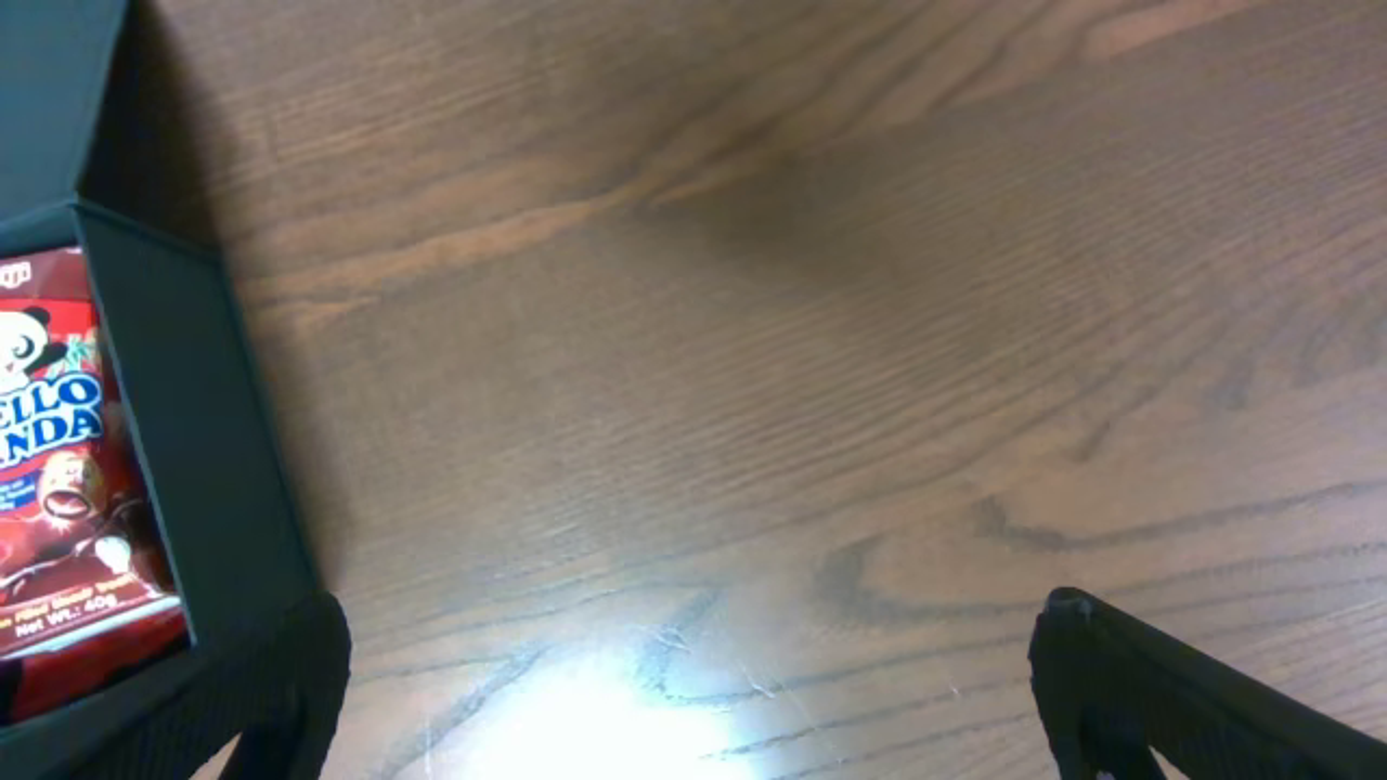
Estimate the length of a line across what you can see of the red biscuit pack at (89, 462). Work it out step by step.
Physical size ≈ 12.4 cm
Edge pixels: (89, 293), (89, 635)
Size in pixels = 635 - 293 = 342 px
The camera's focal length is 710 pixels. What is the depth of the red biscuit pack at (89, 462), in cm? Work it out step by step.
Depth = focal length * physical size / size in pixels = 710 * 12.4 / 342 = 25.7 cm
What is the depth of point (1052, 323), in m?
0.326
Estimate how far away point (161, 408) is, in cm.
26.3
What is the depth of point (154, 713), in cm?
6.1
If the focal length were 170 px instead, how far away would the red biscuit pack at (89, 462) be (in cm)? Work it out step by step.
Depth = focal length * physical size / size in pixels = 170 * 12.4 / 342 = 6.2 cm
